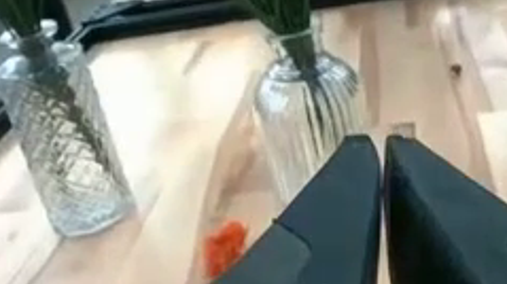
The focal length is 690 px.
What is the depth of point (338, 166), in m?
0.09
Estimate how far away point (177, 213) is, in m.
0.44
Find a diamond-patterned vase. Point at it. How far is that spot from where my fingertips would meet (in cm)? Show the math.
Where the fingertips would meet: at (381, 164), depth: about 11.0 cm
Diamond-patterned vase: at (45, 90), depth: about 40.7 cm
Ahead = object depth - fingertip depth = 40.7 - 11.0 = 29.7 cm
Right of the fingertips: about -17.2 cm
Down from the fingertips: about 0.8 cm
Total distance = sqrt(ahead^2 + right^2 + down^2) = sqrt(29.7^2 + (-17.2)^2 + 0.8^2) = 34.3 cm
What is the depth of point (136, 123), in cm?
57.3
